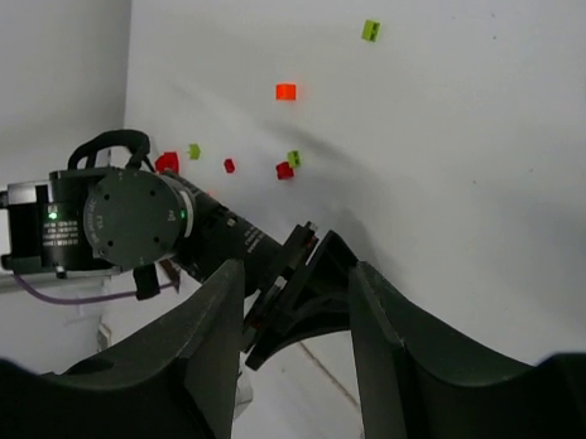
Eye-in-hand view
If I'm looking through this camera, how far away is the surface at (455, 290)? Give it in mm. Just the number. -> 353
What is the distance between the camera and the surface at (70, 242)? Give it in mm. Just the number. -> 341
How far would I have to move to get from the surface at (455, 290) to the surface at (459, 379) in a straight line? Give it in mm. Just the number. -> 306
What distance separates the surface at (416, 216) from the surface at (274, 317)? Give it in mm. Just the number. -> 137
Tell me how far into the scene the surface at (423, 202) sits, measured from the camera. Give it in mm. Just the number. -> 371
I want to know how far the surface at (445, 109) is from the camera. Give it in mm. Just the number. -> 346
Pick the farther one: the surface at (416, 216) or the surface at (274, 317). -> surface at (416, 216)
